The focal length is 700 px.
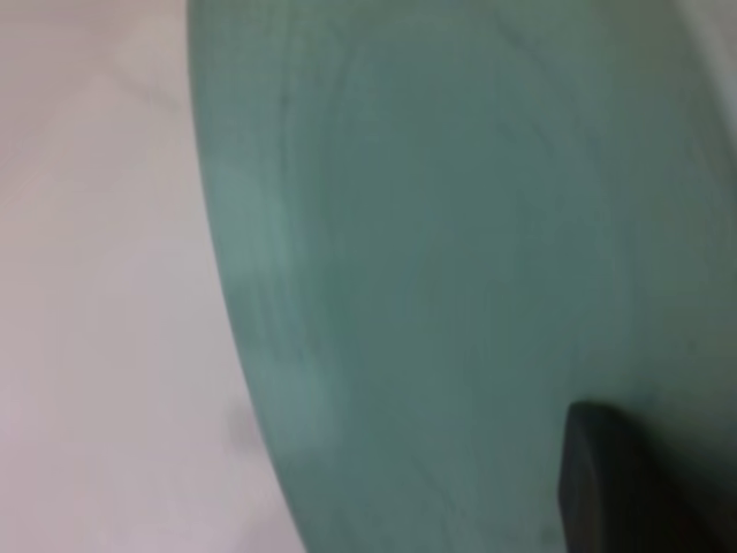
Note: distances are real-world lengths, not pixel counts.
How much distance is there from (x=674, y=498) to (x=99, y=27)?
0.40 metres

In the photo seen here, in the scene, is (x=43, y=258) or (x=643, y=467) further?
(x=43, y=258)

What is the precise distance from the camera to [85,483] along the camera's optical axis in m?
0.38

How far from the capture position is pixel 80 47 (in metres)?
0.40

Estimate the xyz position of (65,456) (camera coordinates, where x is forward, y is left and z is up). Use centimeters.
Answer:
(38.2, 16.0, -9.4)

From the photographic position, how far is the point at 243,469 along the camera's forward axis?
0.40m

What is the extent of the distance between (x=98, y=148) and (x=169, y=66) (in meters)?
0.06

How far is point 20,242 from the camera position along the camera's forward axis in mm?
384

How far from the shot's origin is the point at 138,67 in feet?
1.31

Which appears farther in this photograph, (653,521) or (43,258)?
(43,258)

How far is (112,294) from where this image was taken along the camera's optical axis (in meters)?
0.39

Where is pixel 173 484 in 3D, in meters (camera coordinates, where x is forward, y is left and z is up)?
(0.390, 0.104, -0.112)

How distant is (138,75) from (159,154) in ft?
0.15

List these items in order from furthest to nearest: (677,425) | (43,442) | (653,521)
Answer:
(43,442) > (677,425) > (653,521)

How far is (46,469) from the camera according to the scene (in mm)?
380

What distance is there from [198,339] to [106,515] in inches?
4.17

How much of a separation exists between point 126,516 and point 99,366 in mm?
83

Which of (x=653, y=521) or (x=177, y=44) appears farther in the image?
(x=177, y=44)

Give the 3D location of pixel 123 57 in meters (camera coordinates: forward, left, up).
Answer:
(0.398, 0.134, 0.127)

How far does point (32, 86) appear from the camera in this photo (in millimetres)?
389

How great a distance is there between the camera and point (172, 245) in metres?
0.40

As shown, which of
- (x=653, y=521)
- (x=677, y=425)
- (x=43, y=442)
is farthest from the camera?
(x=43, y=442)

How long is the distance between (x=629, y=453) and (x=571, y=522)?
0.070 feet
